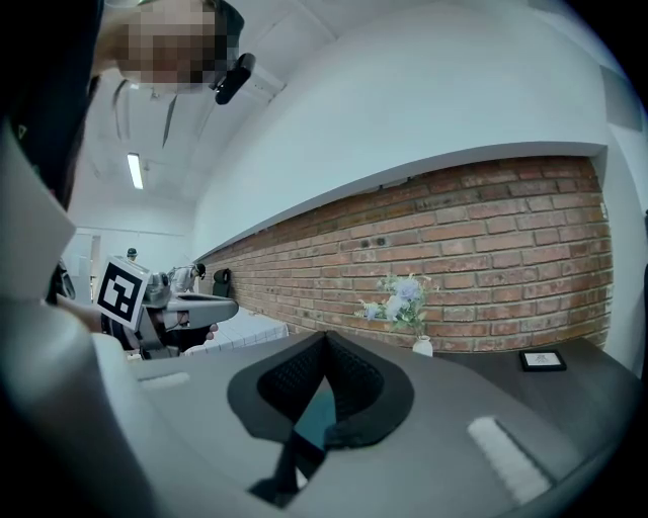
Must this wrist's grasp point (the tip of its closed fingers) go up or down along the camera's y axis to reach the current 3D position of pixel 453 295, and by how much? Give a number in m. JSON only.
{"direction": "down", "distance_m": 0.083}

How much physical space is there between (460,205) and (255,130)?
5.623 feet

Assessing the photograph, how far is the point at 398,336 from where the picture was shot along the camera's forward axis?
0.531 m

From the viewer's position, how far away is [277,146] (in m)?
0.852

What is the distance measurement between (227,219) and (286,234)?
848 mm

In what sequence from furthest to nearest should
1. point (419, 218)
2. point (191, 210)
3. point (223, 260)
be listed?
1. point (191, 210)
2. point (223, 260)
3. point (419, 218)

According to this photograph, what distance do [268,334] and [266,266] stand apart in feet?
1.596

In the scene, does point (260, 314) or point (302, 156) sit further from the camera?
point (260, 314)

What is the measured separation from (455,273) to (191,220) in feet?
16.138

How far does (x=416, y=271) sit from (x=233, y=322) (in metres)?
1.128

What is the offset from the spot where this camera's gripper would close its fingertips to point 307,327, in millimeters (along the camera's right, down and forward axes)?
(-102, 354, 717)

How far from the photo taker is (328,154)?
592 millimetres

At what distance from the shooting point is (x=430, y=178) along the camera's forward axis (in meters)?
0.474

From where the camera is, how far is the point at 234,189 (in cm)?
127.5

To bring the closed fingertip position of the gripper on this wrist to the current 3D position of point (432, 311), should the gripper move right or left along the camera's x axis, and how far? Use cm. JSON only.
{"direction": "right", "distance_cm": 38.8}

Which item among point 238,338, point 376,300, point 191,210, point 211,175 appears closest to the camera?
point 376,300

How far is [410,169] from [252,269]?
1.276 meters

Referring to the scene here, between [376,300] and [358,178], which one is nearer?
[358,178]

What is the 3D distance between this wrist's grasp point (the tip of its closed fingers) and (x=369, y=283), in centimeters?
55.2

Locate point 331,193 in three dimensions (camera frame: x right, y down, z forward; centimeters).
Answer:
(2.2, -26.7, 61.9)

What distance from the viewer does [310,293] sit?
82.0 cm

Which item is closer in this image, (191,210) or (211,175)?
(211,175)

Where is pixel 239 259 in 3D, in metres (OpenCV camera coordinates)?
(-0.874, 0.031, 1.411)

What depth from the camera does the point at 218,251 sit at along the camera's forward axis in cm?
192.6

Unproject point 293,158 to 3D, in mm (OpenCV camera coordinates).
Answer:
(-182, -538, 740)

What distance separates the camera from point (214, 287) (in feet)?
5.264

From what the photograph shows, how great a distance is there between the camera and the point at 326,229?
0.765m
